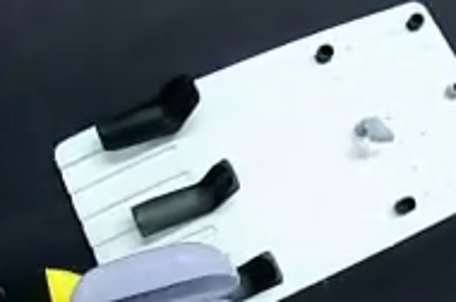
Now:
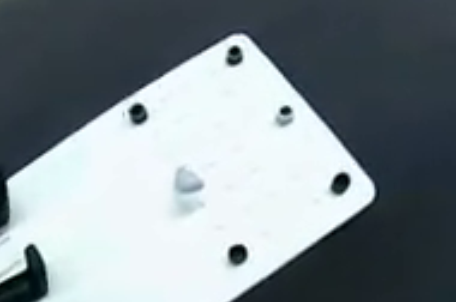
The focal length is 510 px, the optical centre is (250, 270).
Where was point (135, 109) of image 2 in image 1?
[323, 48]
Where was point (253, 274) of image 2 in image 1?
[409, 227]
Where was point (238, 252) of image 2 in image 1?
[405, 205]
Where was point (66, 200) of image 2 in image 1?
[244, 120]
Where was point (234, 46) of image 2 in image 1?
[416, 13]
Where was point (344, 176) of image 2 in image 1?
out of view
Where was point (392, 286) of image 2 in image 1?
out of view
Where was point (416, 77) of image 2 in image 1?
out of view
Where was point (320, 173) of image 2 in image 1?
out of view
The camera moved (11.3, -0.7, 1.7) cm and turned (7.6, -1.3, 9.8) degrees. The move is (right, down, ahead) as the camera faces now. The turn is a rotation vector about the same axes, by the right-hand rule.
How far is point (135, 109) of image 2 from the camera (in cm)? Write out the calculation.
Match in image 1: (323, 48)
Lens distortion: too large to triangulate
Depth by eye ≈ 33.2 cm
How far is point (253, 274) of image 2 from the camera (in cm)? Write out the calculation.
Match in image 1: (409, 227)
Lens distortion: too large to triangulate
Depth by eye ≈ 31.3 cm
